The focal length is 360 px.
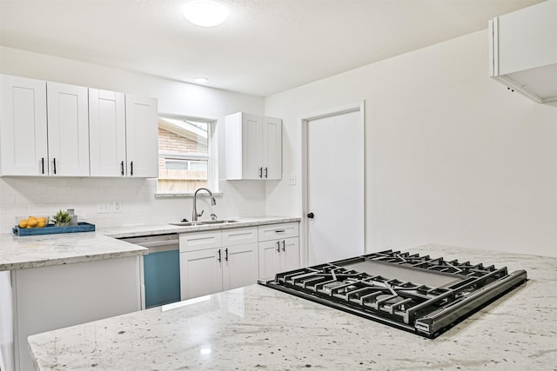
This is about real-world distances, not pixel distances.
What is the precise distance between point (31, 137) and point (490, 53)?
10.0 ft

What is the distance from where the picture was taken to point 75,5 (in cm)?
228

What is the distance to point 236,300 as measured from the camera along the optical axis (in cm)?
116

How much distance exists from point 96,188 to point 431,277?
9.93 feet

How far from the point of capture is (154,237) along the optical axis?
300 centimetres

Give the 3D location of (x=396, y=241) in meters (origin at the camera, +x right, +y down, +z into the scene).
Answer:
(1.07, 0.51, 3.22)

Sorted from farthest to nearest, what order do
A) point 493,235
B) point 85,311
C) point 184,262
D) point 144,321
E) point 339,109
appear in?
point 339,109
point 184,262
point 493,235
point 85,311
point 144,321

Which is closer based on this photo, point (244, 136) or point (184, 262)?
point (184, 262)

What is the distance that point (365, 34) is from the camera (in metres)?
2.75

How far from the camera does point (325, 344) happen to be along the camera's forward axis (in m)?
0.83

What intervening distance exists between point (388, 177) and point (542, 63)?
6.42 ft

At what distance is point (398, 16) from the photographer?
246cm

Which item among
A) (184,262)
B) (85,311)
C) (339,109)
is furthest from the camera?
(339,109)

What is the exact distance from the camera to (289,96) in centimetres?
434

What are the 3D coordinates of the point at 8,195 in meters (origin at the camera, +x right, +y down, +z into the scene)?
(-2.20, 0.08, 2.90)

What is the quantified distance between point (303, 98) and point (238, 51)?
125 centimetres

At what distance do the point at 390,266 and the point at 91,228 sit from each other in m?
2.47

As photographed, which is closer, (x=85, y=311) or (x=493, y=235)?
(x=85, y=311)

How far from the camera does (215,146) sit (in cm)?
430

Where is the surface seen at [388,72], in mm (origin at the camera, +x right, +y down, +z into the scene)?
(1017, -1045, 3293)

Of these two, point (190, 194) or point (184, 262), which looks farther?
point (190, 194)

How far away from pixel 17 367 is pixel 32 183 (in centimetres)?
175

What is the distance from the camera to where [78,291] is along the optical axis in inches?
76.0
